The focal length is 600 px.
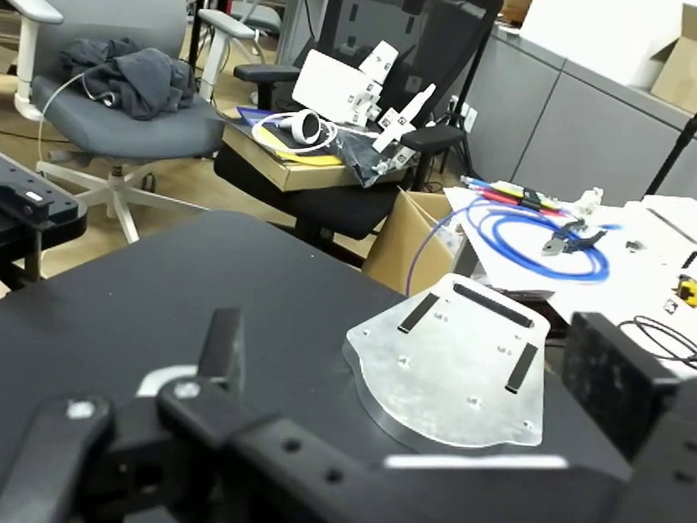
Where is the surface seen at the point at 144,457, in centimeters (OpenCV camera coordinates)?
(-3.8, 3.7, 11.0)

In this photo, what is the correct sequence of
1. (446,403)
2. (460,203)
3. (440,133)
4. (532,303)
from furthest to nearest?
(440,133) → (460,203) → (532,303) → (446,403)

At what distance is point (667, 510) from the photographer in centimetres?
7.9

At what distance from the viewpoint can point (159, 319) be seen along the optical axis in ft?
1.77

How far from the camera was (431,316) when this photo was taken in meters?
0.64

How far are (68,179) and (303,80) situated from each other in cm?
87.6

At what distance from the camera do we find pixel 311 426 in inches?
19.10

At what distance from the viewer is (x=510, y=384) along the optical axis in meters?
0.57

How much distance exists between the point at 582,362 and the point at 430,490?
0.280 ft

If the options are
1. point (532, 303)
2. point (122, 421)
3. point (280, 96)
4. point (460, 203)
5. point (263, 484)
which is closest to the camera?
point (263, 484)

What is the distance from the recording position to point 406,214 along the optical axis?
1.58 metres

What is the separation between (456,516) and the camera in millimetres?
81

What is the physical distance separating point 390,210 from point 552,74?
142.0cm

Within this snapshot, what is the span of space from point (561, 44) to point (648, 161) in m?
0.75

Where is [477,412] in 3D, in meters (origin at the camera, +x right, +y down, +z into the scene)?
(0.109, 0.129, 0.527)

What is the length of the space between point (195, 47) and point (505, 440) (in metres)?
2.47

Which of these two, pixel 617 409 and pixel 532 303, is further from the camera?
pixel 532 303

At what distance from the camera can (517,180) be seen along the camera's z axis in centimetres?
283.4

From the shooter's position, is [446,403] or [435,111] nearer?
[446,403]

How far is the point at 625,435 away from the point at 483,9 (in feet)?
7.31

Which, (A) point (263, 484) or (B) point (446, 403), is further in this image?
(B) point (446, 403)

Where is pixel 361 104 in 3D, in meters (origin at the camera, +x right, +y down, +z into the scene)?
(0.033, -0.447, 1.714)

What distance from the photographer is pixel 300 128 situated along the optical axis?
1.62 meters
